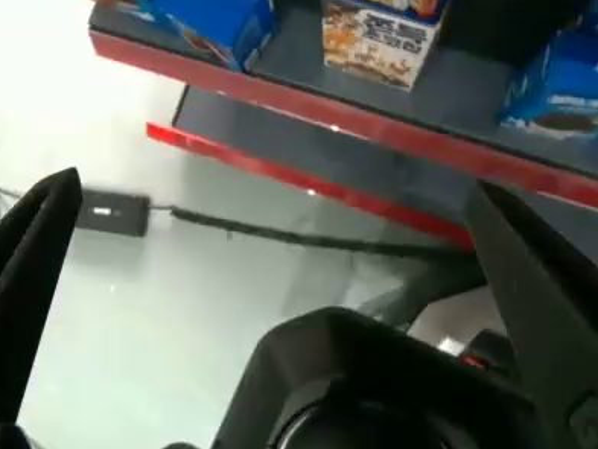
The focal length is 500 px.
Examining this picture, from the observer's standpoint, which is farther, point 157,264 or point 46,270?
point 157,264

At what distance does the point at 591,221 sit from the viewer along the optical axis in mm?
928

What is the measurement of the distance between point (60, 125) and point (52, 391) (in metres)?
0.681

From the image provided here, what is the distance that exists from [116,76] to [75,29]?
18.3 cm

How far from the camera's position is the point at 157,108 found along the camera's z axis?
1.207m

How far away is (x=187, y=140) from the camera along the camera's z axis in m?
1.020

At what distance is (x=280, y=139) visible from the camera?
104.0cm

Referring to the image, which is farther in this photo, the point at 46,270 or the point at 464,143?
the point at 464,143

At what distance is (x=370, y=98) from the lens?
596mm

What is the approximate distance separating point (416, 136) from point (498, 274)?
0.510 metres

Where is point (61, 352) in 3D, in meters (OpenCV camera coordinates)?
(-0.596, 0.323, 1.191)

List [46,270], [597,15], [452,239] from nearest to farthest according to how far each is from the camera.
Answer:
1. [46,270]
2. [597,15]
3. [452,239]

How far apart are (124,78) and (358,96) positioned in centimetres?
83.5

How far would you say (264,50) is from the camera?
605mm

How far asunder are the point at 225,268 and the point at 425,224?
18.22 inches

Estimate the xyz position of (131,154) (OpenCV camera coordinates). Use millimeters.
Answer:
(-418, -176, 1207)

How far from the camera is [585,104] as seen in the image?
0.476 meters

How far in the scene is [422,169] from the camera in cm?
101.2

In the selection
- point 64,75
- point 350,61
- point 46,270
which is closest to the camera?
point 46,270

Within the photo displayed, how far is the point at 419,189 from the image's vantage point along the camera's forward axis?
1.016 meters

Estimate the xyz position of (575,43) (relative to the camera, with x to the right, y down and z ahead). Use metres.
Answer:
(0.233, -0.154, 0.454)

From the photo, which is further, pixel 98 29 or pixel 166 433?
pixel 166 433

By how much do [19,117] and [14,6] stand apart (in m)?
0.308
